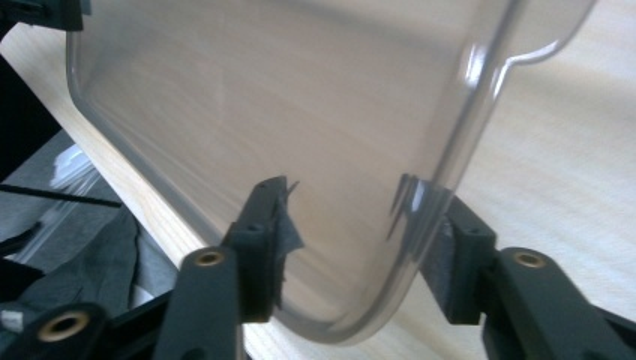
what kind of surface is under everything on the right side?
it looks like a pale, light wood-grain tabletop.
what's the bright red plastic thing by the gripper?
the plastic thing by the gripper isn't red, it's clear and see-through.
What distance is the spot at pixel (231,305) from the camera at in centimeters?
Approx. 5.6 centimeters.
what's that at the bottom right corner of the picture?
it's one of the gripper's black fingers, with a brass-coloured ring on it.
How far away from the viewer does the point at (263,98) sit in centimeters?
Approx. 20.5 centimeters.
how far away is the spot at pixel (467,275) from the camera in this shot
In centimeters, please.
Approx. 7.2 centimeters.
